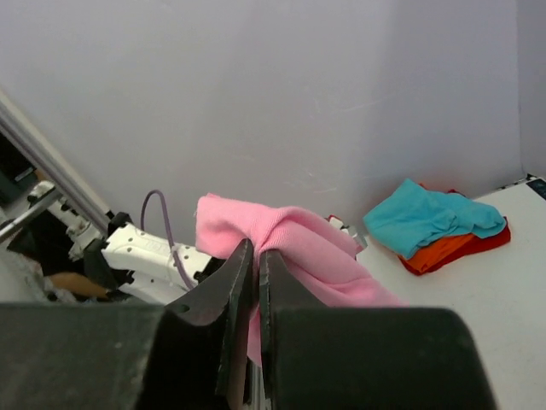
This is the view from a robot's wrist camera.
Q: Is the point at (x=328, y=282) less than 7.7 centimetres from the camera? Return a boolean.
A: false
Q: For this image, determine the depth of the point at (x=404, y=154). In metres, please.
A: Its depth is about 0.821 metres.
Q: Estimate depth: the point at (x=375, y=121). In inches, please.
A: Looks like 30.4 inches.
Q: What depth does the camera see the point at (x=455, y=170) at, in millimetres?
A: Close to 848 millimetres.
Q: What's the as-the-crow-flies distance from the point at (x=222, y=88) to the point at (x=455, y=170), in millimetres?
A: Approximately 613 millimetres.
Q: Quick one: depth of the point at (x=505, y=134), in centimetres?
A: That's 79.4 centimetres.
